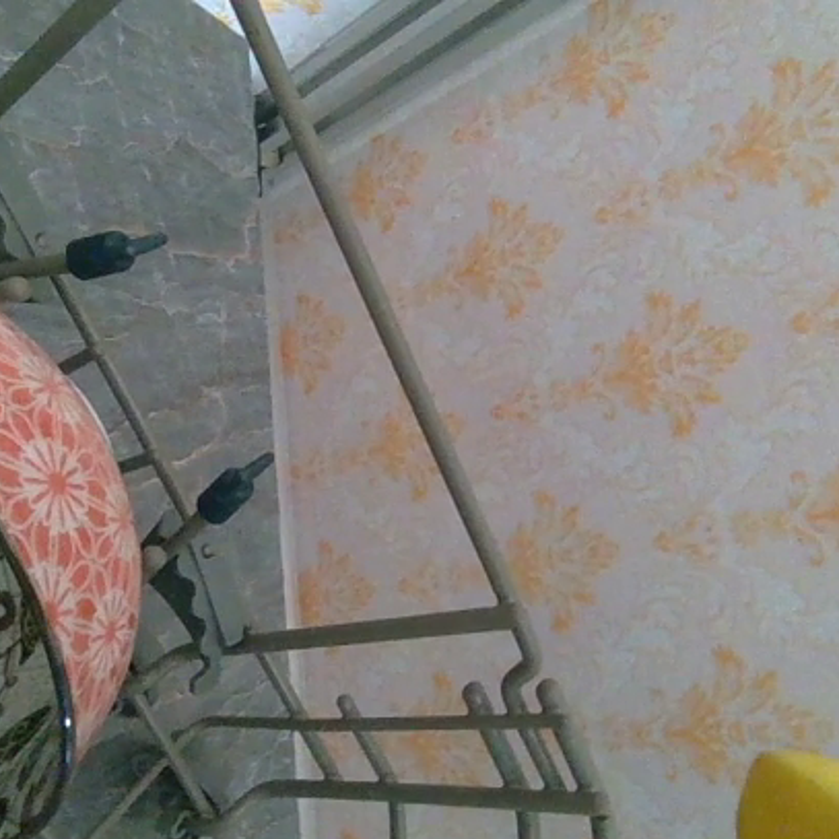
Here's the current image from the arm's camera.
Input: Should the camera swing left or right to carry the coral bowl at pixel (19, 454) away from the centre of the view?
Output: Right.
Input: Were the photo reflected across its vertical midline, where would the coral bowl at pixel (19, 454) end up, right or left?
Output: Right.
